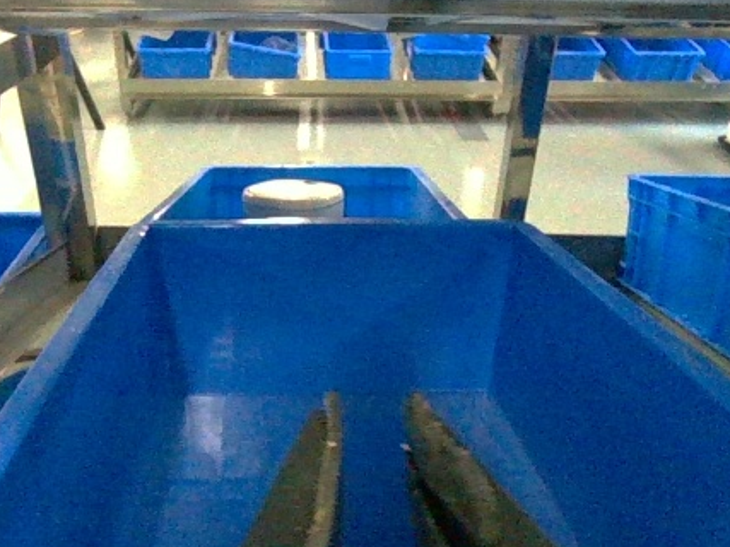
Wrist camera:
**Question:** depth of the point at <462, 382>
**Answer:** Maybe 66.0 centimetres.

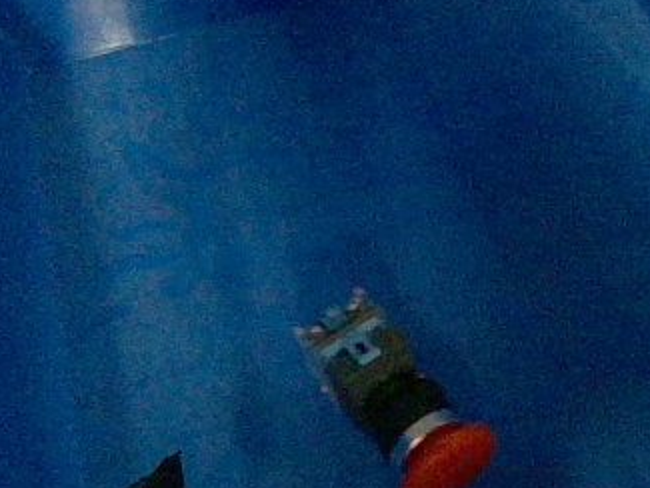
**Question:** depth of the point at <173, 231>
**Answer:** Maybe 36.8 centimetres.

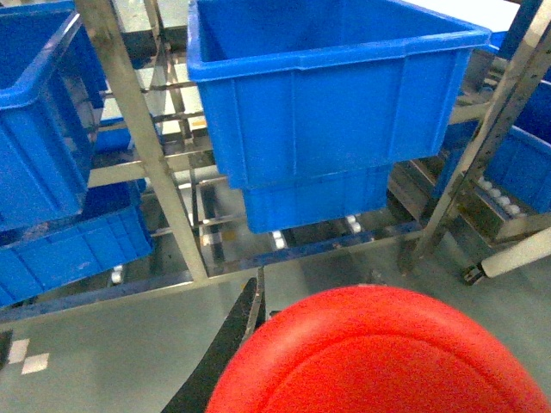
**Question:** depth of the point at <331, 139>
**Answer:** Maybe 44.5 centimetres.

